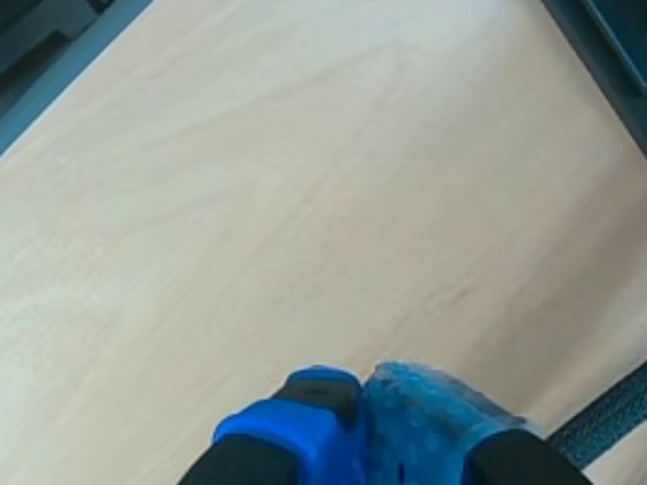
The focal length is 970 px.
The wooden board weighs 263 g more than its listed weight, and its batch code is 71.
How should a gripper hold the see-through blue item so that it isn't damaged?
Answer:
Gently, with light, even pressure
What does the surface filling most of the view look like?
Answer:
It is a pale, light-brown surface with a faint wood grain.
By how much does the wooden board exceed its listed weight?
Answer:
263 g
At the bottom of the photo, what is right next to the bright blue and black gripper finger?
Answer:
A translucent, bumpy blue item
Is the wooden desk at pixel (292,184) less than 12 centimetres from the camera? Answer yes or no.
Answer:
No.
